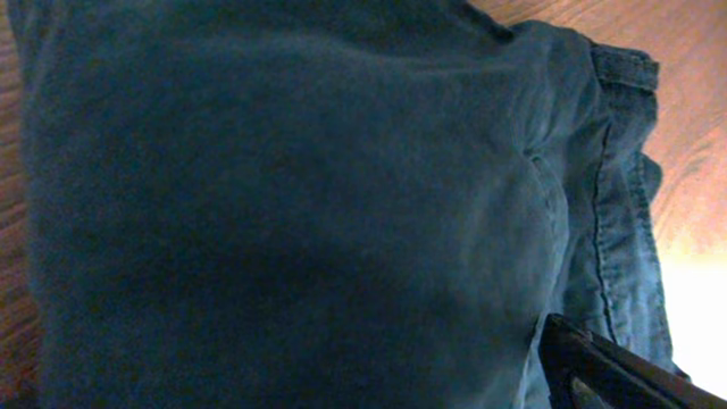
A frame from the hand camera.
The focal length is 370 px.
Are my fingertips within 2 centimetres of the navy fabric at pixel x=344, y=177?
Answer:
Nope.
